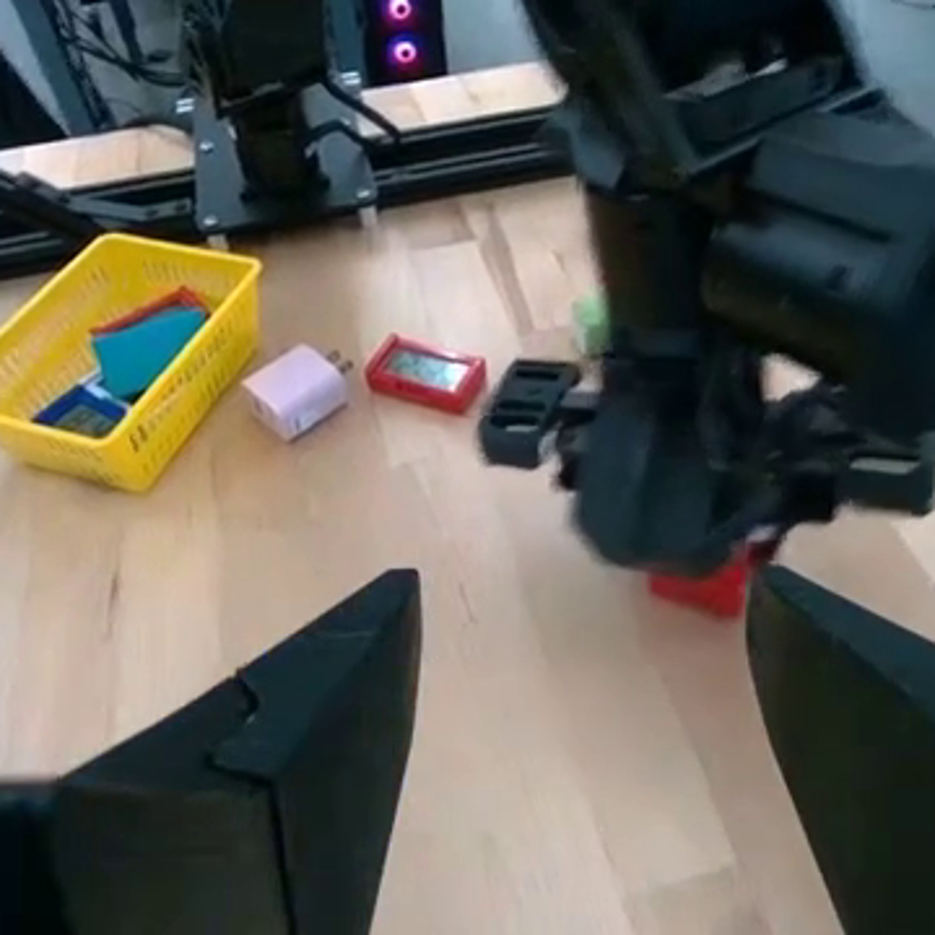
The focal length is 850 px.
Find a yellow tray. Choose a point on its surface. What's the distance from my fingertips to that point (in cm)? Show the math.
Where the fingertips would meet: pixel (595, 605), depth ≈ 10.9 cm
Yellow tray: pixel (29, 364), depth ≈ 47.3 cm
Ahead = object depth − fingertip depth = 47.3 − 10.9 = 36.4 cm
Right of the fingertips ≈ -28.3 cm
Down from the fingertips ≈ -7.3 cm
Distance = √(ahead² + right² + down²) = √(36.4² + (-28.3)² + (-7.3)²) = 46.7 cm
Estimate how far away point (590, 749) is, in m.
0.35
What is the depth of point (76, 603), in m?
0.41
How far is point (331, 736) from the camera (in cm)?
7.0
